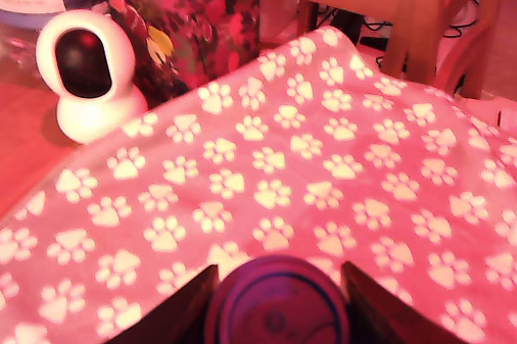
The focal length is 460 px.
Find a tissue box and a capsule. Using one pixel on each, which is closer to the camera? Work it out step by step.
Tissue box: pixel (184, 14), depth ≈ 38.5 cm
Capsule: pixel (278, 332), depth ≈ 10.6 cm
Comparison: 10.6 < 38.5
Closer to the camera: capsule
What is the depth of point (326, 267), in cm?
36.0
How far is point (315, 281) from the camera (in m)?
0.11
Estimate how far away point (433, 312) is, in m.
0.34
